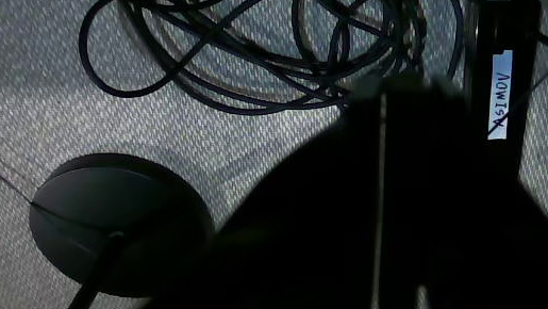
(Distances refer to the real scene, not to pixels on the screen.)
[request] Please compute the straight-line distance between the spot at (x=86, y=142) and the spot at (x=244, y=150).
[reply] Just about 0.251 meters.
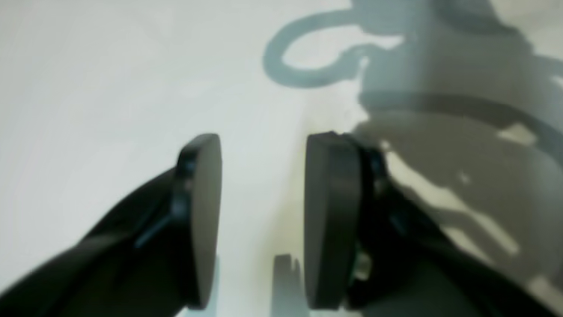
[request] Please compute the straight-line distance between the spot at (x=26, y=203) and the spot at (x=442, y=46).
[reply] Just about 0.221 meters.
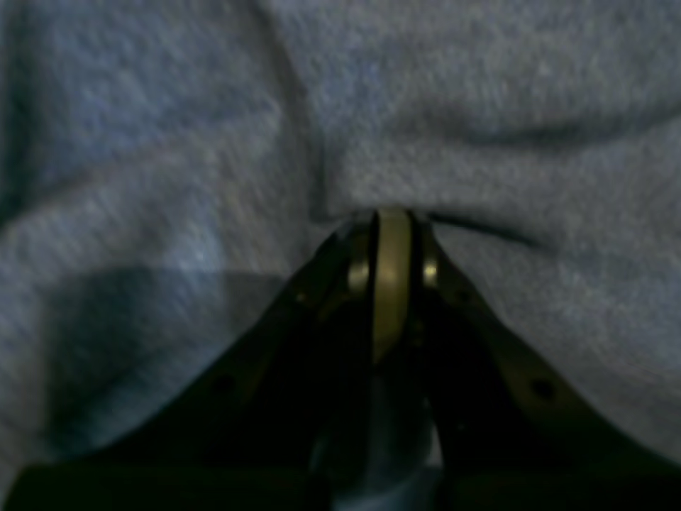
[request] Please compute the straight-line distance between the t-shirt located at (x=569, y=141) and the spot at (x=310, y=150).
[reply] Just about 0.089 meters.
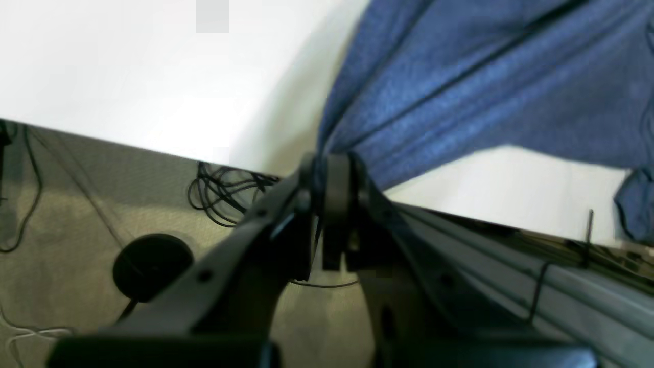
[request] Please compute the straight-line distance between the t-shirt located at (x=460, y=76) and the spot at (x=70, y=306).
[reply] Just about 1.021 meters.
